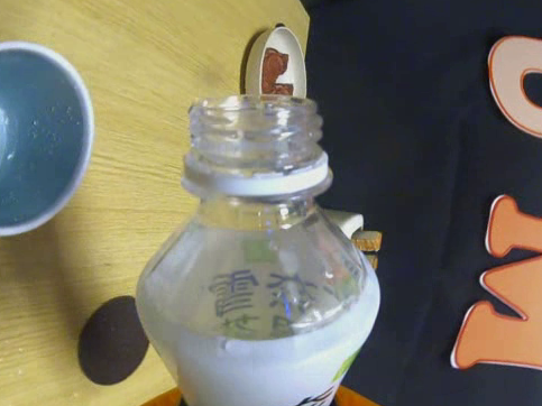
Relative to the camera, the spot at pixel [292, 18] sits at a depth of 666 millimeters.
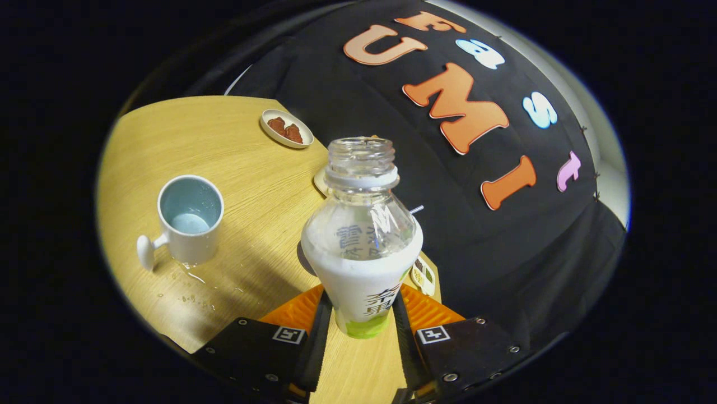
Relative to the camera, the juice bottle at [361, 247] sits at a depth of 76 millimeters.
